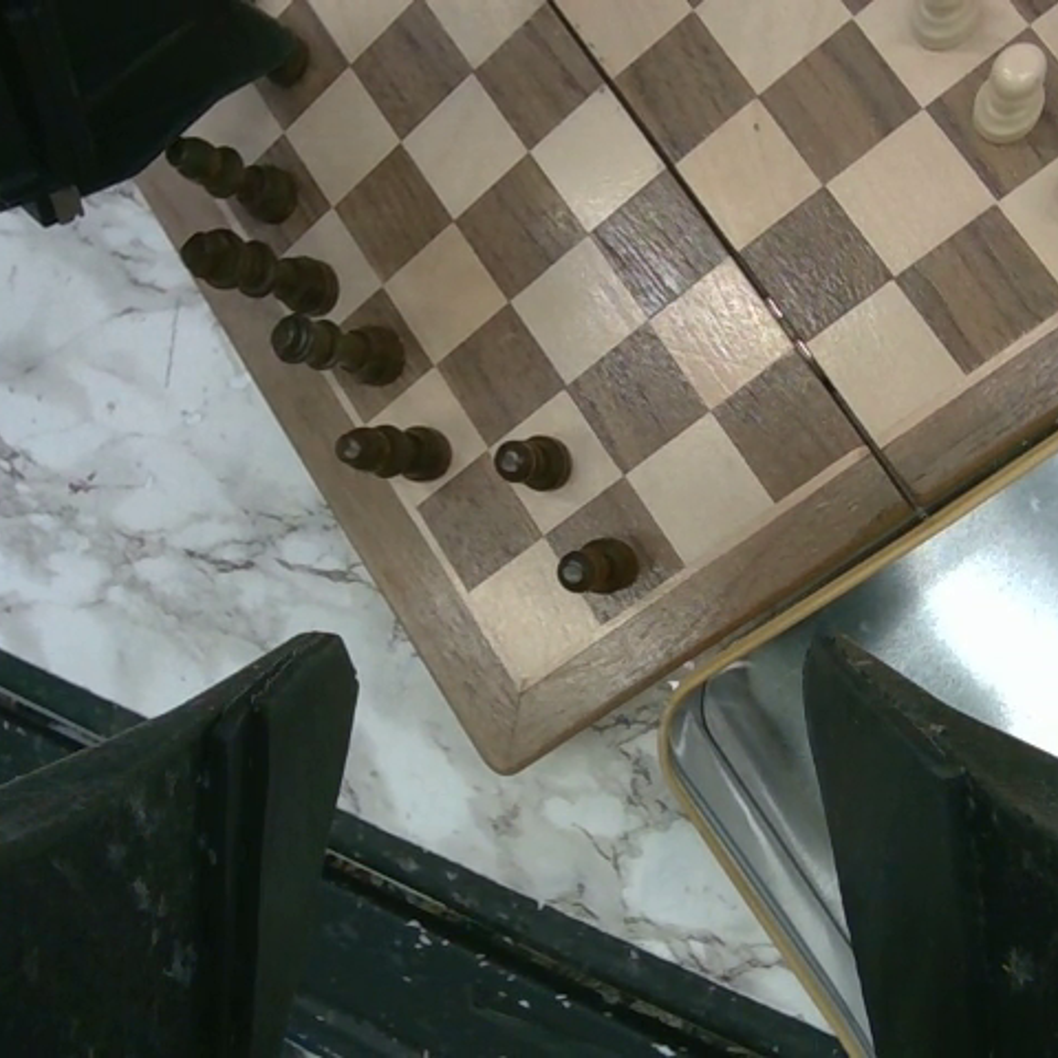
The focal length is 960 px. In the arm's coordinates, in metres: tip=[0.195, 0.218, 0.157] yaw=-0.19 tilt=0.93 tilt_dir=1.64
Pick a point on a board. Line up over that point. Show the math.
Board: at (508, 230)
Spot straight below the gripper: (732, 608)
Error right in the picture ≈ -0.063 m
Error up in the picture ≈ 0.108 m
Picture right, in the arm's axes = (cos(yaw), sin(yaw)) = (cos(-0.19), sin(-0.19)) = (0.982, -0.189)
Picture up, in the arm's axes = (-sin(yaw), cos(yaw)) = (0.189, 0.982)
Move = error right × picture right + error up × picture up = -0.063 × (0.982, -0.189) + 0.108 × (0.189, 0.982) = (-0.041, 0.118) m
Target = tip + move = (0.195, 0.218) + (-0.041, 0.118) = (0.154, 0.336) m
Distance to move = √((-0.041)² + 0.118²) = 0.125 m
Lined up before the move (within 0.02 m)? 0.125 ≥ 0.02, so no
